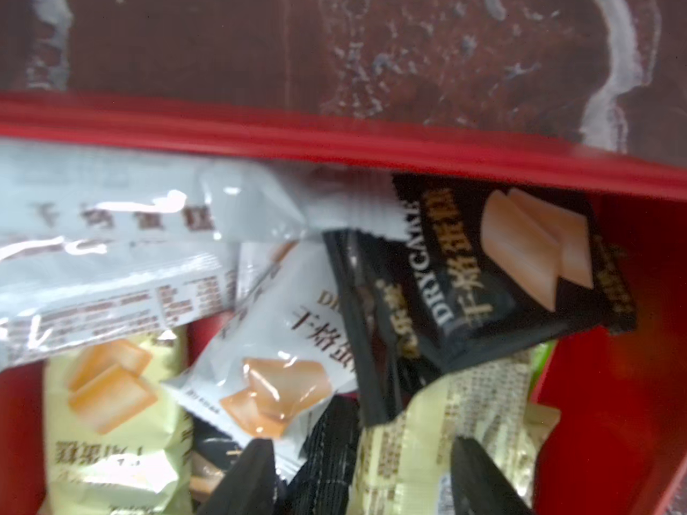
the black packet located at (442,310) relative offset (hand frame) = right: 0.017 metres, up: 0.042 metres, forward: 0.002 metres
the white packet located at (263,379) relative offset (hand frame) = left: 0.028 metres, up: 0.010 metres, forward: 0.015 metres
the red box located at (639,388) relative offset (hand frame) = right: 0.074 metres, up: 0.014 metres, forward: 0.009 metres
